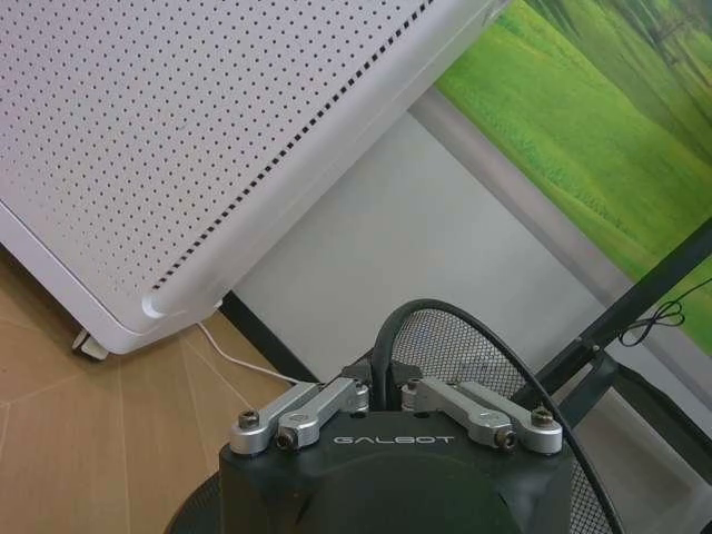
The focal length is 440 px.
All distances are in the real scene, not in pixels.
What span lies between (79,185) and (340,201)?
0.599m

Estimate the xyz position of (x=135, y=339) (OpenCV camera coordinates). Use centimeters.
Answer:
(-31.5, 9.3, 61.6)

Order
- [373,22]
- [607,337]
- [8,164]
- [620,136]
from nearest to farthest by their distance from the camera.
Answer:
[373,22] < [8,164] < [607,337] < [620,136]

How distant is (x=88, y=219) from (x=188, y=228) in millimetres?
141

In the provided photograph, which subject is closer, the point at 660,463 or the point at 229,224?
the point at 229,224

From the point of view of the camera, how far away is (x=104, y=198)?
1.915ft

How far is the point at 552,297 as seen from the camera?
41.29 inches

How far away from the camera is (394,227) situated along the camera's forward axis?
1072 mm

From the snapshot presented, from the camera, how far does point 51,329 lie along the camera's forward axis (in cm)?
63.6

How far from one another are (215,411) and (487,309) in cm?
65.5

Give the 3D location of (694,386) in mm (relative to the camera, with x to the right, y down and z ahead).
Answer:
(799, 268, 1033)

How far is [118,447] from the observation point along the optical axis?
57.0cm

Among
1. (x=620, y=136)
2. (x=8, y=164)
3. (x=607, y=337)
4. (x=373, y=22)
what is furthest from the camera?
(x=620, y=136)

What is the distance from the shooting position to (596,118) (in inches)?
39.87

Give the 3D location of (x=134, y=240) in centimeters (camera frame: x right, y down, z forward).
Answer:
(-30.1, -4.4, 58.6)

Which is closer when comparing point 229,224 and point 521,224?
point 229,224

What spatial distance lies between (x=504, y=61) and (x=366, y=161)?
1.302 feet

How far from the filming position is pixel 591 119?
3.326 ft

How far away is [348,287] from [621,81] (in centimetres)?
79.6

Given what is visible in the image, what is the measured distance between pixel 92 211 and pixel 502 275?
0.851m

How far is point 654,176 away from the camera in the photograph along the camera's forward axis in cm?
101.0

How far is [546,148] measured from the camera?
1.027 meters

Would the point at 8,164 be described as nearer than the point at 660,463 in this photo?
Yes
